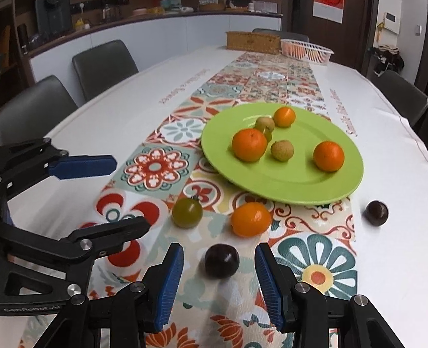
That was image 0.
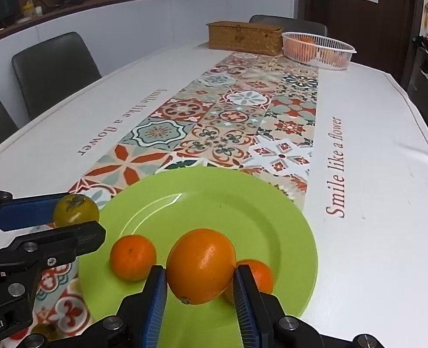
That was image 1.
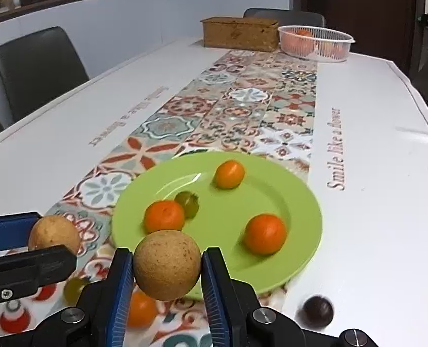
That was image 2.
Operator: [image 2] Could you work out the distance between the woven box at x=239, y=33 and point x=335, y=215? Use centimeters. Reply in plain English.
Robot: The 3D distance between the woven box at x=239, y=33 and point x=335, y=215 comes to 82 cm.
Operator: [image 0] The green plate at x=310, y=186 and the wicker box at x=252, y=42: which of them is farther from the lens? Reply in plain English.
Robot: Of the pair the green plate at x=310, y=186 and the wicker box at x=252, y=42, the one farther out is the wicker box.
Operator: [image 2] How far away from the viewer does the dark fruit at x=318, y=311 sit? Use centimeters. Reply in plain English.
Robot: From where the picture was taken, the dark fruit at x=318, y=311 is about 22 cm away.
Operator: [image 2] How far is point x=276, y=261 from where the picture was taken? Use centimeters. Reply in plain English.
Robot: The z-distance from the camera to point x=276, y=261 is 27 cm.
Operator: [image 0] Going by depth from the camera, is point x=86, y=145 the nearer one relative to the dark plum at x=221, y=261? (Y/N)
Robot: N
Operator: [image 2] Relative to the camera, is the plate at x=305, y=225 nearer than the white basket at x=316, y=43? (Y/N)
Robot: Y
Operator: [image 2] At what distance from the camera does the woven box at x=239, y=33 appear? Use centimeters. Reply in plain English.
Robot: The woven box at x=239, y=33 is at a depth of 98 cm.
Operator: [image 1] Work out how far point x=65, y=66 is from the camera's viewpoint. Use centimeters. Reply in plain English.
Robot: In camera coordinates, point x=65, y=66 has a depth of 95 cm.
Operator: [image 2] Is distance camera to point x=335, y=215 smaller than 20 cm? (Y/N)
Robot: N
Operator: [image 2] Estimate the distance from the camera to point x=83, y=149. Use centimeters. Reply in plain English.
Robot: Along the camera's viewing axis, point x=83, y=149 is 47 cm out.
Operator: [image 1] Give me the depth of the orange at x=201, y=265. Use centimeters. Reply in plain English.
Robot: The image puts the orange at x=201, y=265 at a depth of 11 cm.
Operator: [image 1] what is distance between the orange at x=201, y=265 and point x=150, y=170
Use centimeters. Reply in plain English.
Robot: The distance of the orange at x=201, y=265 from point x=150, y=170 is about 26 cm.
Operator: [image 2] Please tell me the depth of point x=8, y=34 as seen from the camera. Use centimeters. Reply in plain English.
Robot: Point x=8, y=34 sits 91 cm from the camera.
